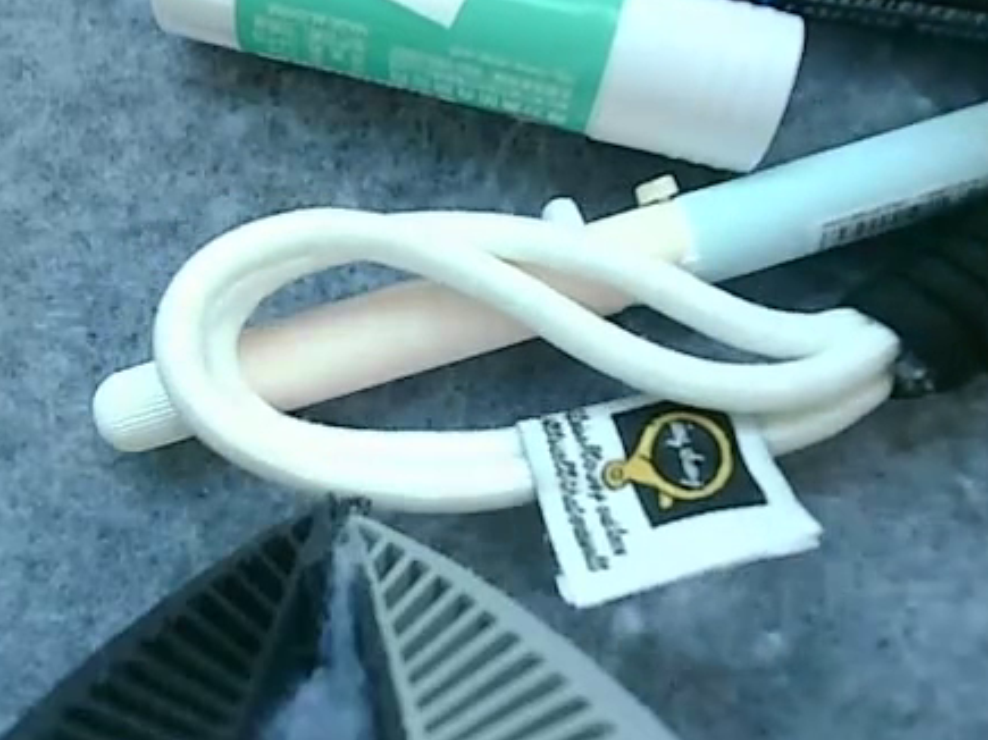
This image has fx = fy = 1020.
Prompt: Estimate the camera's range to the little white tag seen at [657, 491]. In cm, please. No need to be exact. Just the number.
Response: 12

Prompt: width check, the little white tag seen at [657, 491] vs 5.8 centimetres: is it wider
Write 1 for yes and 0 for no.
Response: 0

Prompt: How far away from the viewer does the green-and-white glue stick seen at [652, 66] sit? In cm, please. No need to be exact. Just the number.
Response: 12

